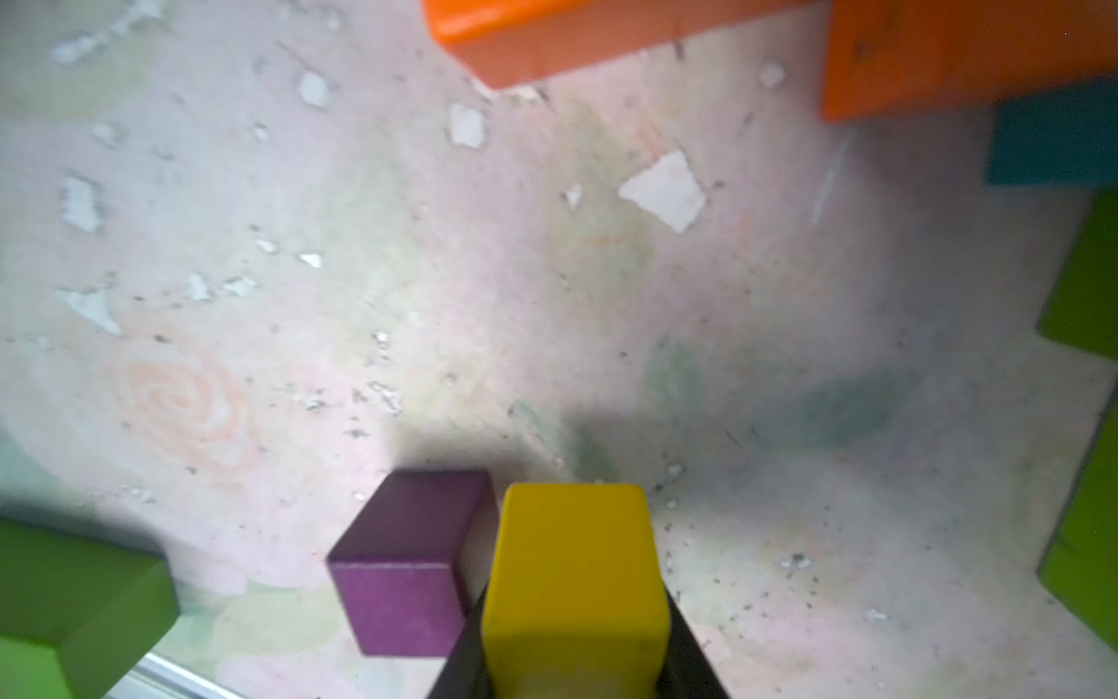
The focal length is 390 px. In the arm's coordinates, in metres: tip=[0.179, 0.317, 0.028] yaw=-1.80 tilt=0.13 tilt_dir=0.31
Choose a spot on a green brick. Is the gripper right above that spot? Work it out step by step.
Green brick: pixel (126, 607)
Going straight down, the gripper lands at: (567, 527)
Error right in the picture ≈ -0.132 m
Error up in the picture ≈ -0.026 m
Picture right, in the arm's axes = (cos(yaw), sin(yaw)) = (cos(-1.80), sin(-1.80)) = (-0.227, -0.974)
Picture up, in the arm's axes = (-sin(yaw), cos(yaw)) = (0.974, -0.227)
Move = error right × picture right + error up × picture up = -0.132 × (-0.227, -0.974) + (-0.026) × (0.974, -0.227) = (0.005, 0.134) m
New position = tip + move = (0.179, 0.317) + (0.005, 0.134) = (0.184, 0.451) m
Distance to move = √(0.005² + 0.134²) = 0.134 m
Lined up (within 0.02 m)? 0.134 ≥ 0.02, so no
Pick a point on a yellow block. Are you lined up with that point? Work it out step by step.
Yellow block: pixel (576, 622)
Going straight down, the gripper lands at: (567, 527)
Error right in the picture ≈ 0.004 m
Error up in the picture ≈ 0.027 m, after correcting for the viewing angle (in raw pixels, the point is below the landing spot)
Picture right, in the arm's axes = (cos(yaw), sin(yaw)) = (cos(-1.80), sin(-1.80)) = (-0.227, -0.974)
Picture up, in the arm's axes = (-sin(yaw), cos(yaw)) = (0.974, -0.227)
Move = error right × picture right + error up × picture up = 0.004 × (-0.227, -0.974) + 0.027 × (0.974, -0.227) = (0.025, -0.010) m
New position = tip + move = (0.179, 0.317) + (0.025, -0.010) = (0.204, 0.307) m
Distance to move = √(0.025² + (-0.010)²) = 0.027 m
Lined up (within 0.02 m)? 0.027 ≥ 0.02, so no
